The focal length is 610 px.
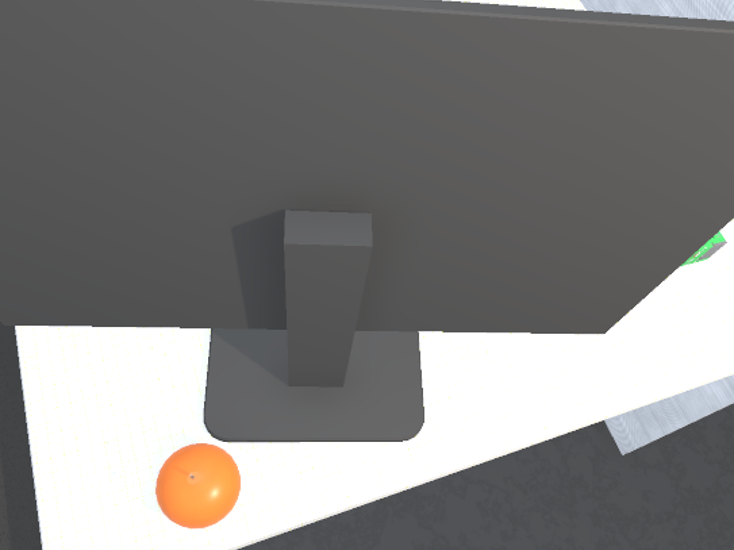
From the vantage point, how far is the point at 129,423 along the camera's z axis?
0.587 meters

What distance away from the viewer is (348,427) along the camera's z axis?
1.960 feet

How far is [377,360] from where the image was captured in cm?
63.6

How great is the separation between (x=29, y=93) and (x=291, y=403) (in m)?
0.381

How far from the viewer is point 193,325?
53.9 cm

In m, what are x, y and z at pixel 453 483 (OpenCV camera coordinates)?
(0.187, 0.451, 1.300)

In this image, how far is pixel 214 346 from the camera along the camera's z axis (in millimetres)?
625

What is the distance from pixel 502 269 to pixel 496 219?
0.070 metres

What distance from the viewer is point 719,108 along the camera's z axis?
12.81 inches

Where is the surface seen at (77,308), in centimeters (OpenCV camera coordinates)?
(-24.0, 2.9, 50.5)

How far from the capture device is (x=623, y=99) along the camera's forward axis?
0.317m

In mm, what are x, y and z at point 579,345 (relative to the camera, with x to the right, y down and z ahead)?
(237, 79, 680)

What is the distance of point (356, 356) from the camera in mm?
636

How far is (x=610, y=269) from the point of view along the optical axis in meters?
0.473
